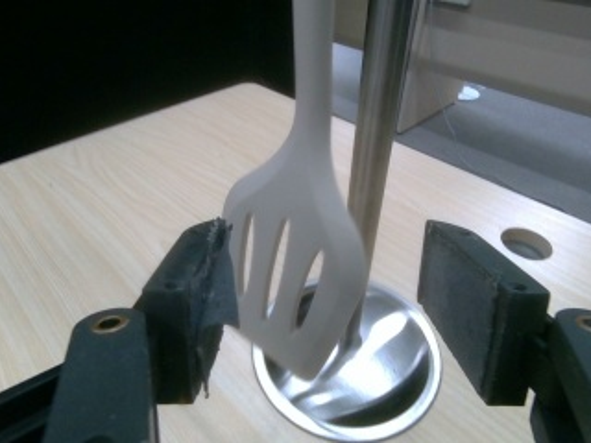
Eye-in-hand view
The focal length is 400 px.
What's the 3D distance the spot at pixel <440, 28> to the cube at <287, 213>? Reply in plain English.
I don't see the cube anywhere in the frame.
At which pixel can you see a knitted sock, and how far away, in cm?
I can't find the knitted sock in this picture.
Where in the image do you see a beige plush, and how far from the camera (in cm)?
I can't find the beige plush in this picture.
